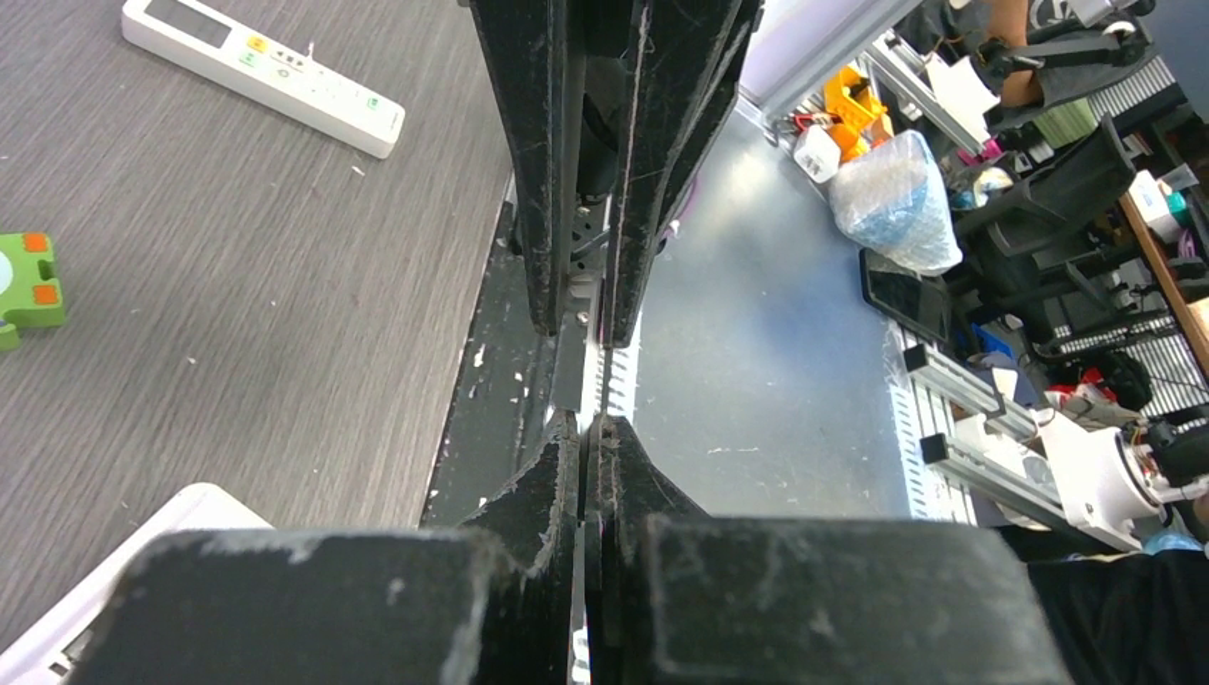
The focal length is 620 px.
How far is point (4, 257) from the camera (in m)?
0.252
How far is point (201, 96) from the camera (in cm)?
35.0
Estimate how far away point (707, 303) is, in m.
0.545
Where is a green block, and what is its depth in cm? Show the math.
Pixel: (32, 293)
Endpoints: (32, 233), (32, 327)
Apparent size = 327 - 233 = 94 px
Real size ~ 4.0 cm
Depth = focal length * real size / apparent size = 620 * 4.0 / 94 = 26.4 cm
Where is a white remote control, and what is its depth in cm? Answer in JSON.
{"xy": [198, 39], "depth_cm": 34.2}
